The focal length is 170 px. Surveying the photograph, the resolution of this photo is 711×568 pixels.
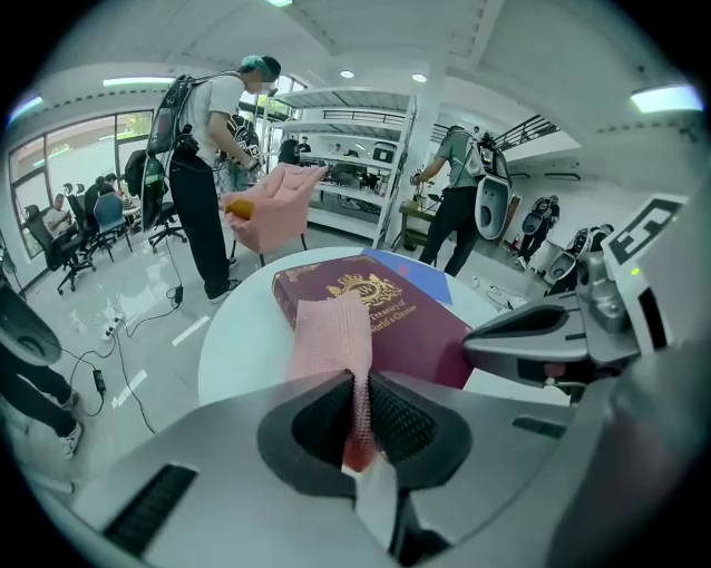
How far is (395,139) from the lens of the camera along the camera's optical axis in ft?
5.645

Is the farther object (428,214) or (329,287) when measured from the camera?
(428,214)

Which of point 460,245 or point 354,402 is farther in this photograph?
point 460,245

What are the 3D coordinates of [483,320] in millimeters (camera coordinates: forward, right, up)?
(267, 240, -68)

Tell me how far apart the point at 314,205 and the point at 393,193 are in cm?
134.3

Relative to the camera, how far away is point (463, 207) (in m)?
1.108

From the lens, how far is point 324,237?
2.145 meters

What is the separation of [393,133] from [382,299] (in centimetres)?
217.4

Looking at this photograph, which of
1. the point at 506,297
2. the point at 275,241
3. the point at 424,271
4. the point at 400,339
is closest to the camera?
the point at 400,339

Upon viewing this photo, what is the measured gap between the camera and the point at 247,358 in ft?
0.498

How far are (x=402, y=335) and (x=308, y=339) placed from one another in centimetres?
8.9

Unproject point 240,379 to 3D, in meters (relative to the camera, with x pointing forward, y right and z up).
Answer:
(0.131, -0.112, -0.092)

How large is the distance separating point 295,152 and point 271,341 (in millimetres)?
2190

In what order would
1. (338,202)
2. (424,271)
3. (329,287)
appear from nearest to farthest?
(329,287) < (424,271) < (338,202)

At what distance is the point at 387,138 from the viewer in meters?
1.762

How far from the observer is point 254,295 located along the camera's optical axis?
0.746 feet

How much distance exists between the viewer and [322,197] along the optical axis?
9.450 feet

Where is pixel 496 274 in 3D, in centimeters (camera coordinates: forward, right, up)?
(224.9, 227.9, 16.3)

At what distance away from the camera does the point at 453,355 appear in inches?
5.53

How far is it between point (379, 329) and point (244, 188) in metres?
2.613

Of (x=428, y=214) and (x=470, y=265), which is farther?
(x=470, y=265)

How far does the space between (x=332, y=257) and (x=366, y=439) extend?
0.322 m

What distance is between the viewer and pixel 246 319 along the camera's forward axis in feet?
0.628
